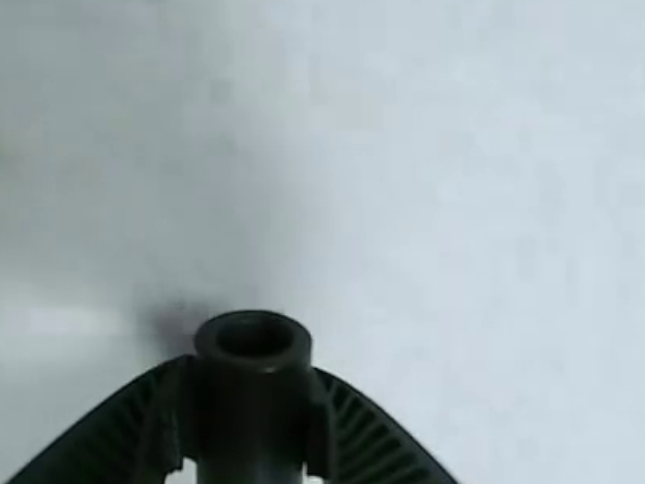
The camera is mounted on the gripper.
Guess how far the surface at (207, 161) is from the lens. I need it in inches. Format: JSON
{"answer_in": 4.8}

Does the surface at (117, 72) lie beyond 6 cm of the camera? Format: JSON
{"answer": true}

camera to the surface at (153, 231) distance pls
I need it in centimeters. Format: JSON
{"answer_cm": 12.7}

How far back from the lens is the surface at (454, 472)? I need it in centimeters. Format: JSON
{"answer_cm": 14.9}

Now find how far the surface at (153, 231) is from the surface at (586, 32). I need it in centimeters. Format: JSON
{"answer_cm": 7.8}

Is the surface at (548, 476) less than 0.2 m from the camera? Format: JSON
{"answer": true}

